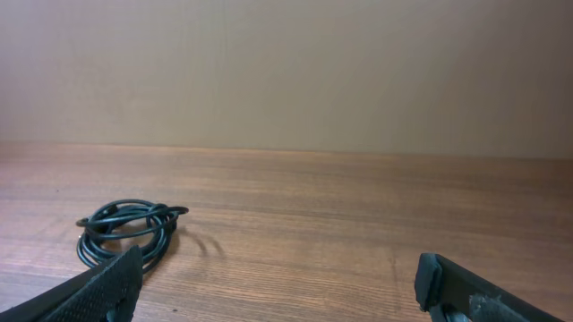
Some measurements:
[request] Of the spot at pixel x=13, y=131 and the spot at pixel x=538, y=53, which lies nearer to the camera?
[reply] The spot at pixel x=538, y=53.
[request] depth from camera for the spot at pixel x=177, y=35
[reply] ~56.9 cm.
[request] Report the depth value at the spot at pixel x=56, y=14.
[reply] ~58.8 cm.
